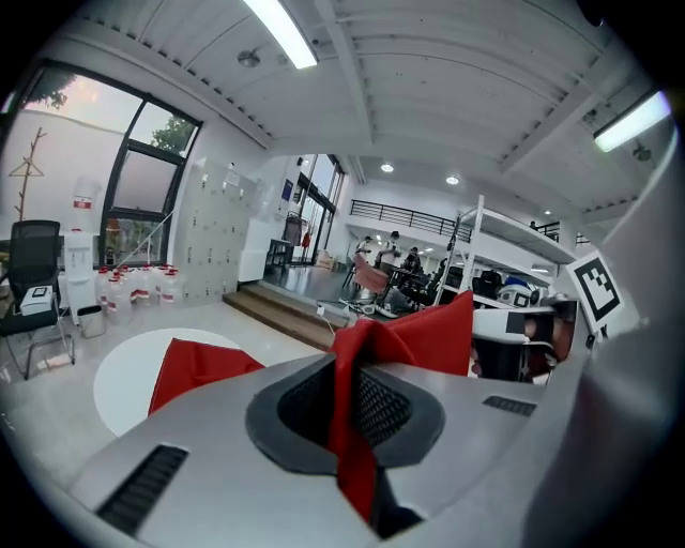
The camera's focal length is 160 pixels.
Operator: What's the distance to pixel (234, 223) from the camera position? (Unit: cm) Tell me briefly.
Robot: The camera sees pixel (234, 223) at a depth of 195.8 cm.
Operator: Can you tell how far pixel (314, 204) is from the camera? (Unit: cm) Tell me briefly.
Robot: Pixel (314, 204) is at a depth of 512.3 cm.
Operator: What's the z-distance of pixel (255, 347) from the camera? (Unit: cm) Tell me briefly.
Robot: The range from the camera to pixel (255, 347) is 142.2 cm.
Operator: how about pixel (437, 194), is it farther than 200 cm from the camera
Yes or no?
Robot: yes
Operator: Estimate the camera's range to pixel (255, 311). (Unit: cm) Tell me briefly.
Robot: Pixel (255, 311) has a depth from the camera of 191.2 cm.
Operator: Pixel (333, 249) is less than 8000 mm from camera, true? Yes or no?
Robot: yes
